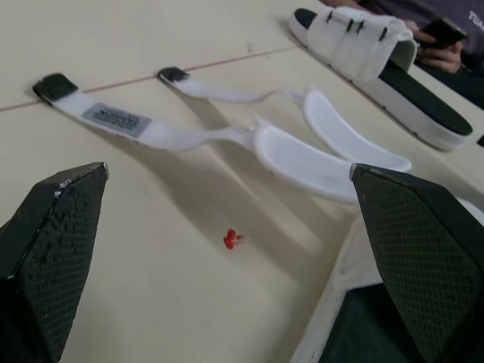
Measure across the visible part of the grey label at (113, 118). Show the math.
Actual size ≈ 3.7 cm
Opposite edges: (88, 110), (145, 129)
Size in the image = √((145 − 88)² + (129 − 110)²) = 60 px
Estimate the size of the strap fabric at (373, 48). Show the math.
Actual size ≈ 13.6 cm
Opposite edges: (307, 34), (414, 57)
Size in the image = √((414 − 307)² + (57 − 34)²) = 109 px
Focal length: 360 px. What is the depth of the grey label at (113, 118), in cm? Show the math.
Distance from the camera = focal length × actual size ÷ size in the image = 360 × 3.7 ÷ 60 = 22.2 cm
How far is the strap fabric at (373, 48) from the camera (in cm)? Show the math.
Distance from the camera = focal length × actual size ÷ size in the image = 360 × 13.6 ÷ 109 = 44.9 cm
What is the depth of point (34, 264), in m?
0.060
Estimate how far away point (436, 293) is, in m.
0.066
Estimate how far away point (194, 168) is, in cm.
21.6
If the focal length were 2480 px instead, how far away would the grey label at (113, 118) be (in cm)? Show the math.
Distance from the camera = focal length × actual size ÷ size in the image = 2480 × 3.7 ÷ 60 = 152.9 cm
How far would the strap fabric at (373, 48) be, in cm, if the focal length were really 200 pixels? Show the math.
Distance from the camera = focal length × actual size ÷ size in the image = 200 × 13.6 ÷ 109 = 25.0 cm
